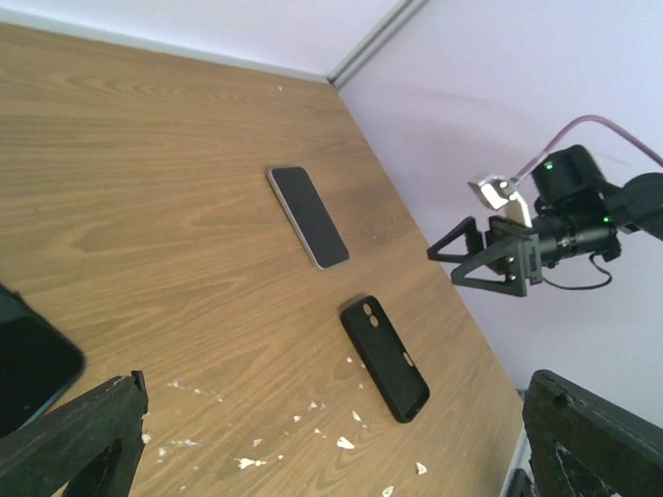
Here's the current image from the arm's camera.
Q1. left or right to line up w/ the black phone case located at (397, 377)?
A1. For the black phone case located at (397, 377), it's right.

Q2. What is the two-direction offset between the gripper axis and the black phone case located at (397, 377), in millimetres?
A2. To center the black phone case located at (397, 377) on the tool axis, the gripper moves 82 mm to the right and 283 mm down.

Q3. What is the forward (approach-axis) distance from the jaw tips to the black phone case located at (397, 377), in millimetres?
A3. Still 315 mm.

